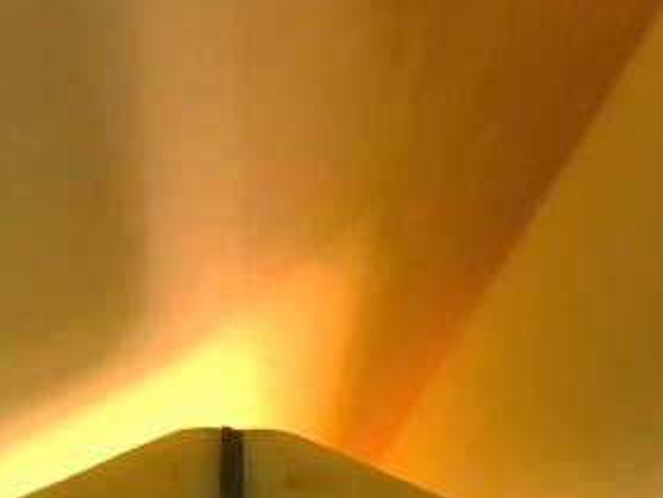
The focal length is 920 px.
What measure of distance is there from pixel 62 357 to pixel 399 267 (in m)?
0.05

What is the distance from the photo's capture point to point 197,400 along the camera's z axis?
0.11m

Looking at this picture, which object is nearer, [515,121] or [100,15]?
[100,15]

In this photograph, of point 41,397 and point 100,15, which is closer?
point 100,15

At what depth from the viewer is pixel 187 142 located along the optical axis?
0.09 meters

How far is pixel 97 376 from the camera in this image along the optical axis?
0.10m

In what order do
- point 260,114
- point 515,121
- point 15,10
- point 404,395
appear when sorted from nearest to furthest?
point 15,10 < point 260,114 < point 515,121 < point 404,395

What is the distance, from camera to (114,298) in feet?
0.31

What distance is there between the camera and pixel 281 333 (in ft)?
0.38

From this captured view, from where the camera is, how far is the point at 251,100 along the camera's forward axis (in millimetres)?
91

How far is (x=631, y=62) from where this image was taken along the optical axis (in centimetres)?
12.0

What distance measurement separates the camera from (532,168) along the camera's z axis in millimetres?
124

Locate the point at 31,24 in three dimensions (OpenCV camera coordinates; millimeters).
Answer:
(-25, -18, 72)

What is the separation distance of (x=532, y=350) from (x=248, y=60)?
5.7cm

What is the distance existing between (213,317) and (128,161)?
26 mm

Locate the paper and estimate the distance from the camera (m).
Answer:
(409,1), 0.096 m

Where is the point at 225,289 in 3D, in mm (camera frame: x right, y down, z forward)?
(-12, 4, 105)
